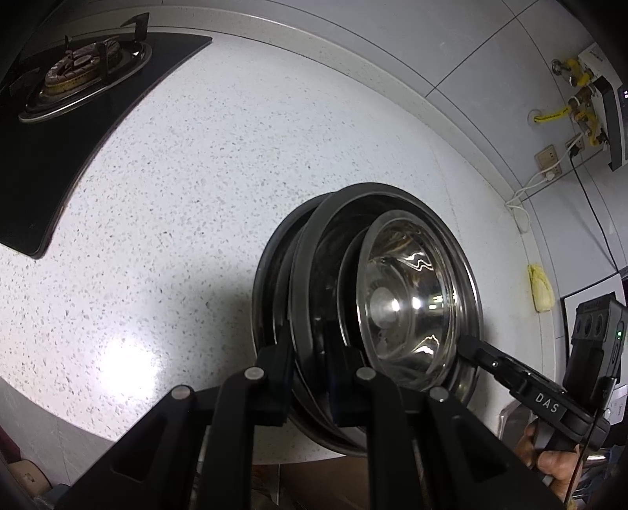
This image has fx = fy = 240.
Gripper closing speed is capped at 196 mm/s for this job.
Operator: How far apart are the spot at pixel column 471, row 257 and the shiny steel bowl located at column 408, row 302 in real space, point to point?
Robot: approximately 204 millimeters
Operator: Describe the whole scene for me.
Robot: A stack of nested metal bowls sits on a speckled white kitchen counter, with black gripper jaws reaching in from the bottom of the view. A black gas stove is at the upper left, and yellow pipes and a wall socket are on the tiled wall at the right. A person's hand is visible at the lower right near another black gripper device.
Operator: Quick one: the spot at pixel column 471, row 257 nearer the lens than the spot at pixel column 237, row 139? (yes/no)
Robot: no
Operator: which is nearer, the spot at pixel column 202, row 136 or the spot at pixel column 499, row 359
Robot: the spot at pixel column 499, row 359
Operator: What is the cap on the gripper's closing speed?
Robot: The gripper's closing speed is capped at 196 mm/s.
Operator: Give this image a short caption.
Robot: Nested metal bowls on a kitchen counter
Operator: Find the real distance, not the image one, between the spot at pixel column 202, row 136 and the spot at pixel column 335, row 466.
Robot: approximately 282 millimeters
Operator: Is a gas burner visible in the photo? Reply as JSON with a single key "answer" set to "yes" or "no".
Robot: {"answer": "yes"}
